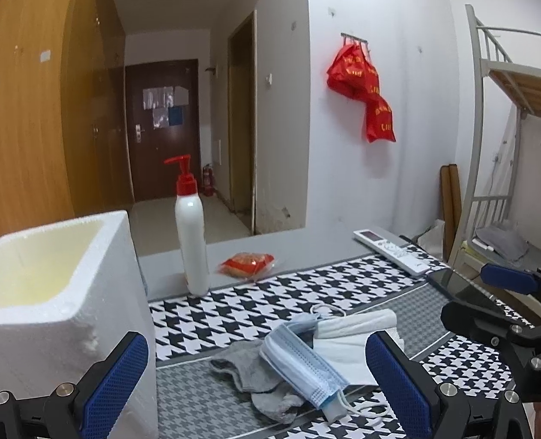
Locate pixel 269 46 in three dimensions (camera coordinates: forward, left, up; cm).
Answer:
(160.2, -0.9, 125.6)

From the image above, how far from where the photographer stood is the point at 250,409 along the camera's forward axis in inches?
7.82

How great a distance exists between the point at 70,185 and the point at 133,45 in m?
3.002

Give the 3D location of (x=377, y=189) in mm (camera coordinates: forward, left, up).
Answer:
(1667, -713, 217)

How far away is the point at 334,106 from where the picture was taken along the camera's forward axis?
1354mm

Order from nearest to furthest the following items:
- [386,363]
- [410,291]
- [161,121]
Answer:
[386,363] < [410,291] < [161,121]

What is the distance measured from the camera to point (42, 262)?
0.206 m

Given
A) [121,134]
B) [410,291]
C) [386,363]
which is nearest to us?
[386,363]

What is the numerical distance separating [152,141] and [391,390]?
3.857 m

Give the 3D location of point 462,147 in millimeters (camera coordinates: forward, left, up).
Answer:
(1857, -1727, 717)

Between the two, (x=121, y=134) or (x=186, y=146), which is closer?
(x=121, y=134)

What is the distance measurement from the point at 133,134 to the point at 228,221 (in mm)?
1966

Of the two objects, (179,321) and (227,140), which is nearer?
(179,321)

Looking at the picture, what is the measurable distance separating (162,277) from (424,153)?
79.64 inches

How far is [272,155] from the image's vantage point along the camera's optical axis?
1837 mm

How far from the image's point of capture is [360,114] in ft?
4.704

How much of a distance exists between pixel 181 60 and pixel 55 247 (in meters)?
3.844

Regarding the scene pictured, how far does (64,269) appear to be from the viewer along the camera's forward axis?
0.219 m

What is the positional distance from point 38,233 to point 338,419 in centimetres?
35.7

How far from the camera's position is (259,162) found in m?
2.069

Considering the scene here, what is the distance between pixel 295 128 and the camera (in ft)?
4.887

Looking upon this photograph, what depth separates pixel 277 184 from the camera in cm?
182.6
